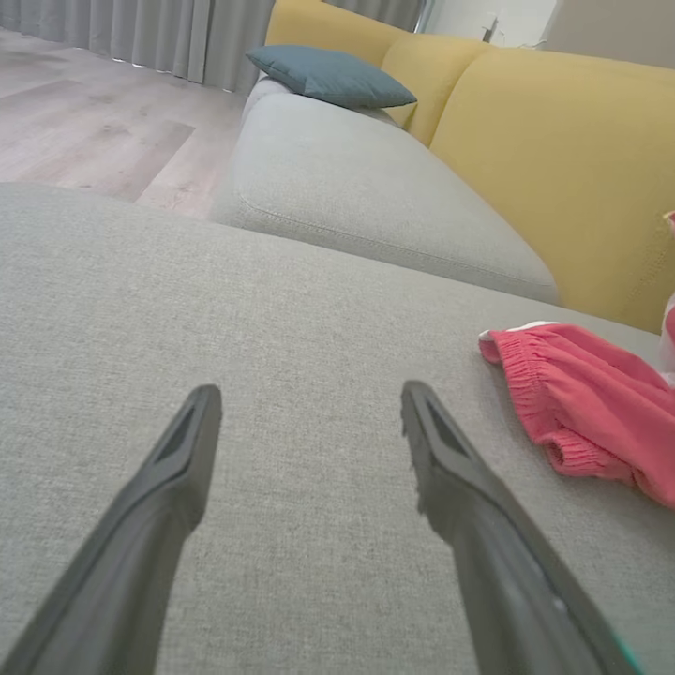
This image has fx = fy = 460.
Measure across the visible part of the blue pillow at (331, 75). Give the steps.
Real span ~ 64.5 cm
Edge pixels: (250, 52), (416, 101)
Span in the image = sqrt((416 - 250)**2 + (101 - 52)**2) = 173 px
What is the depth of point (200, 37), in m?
3.108
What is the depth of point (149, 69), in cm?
320.1
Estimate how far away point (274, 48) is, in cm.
172.7
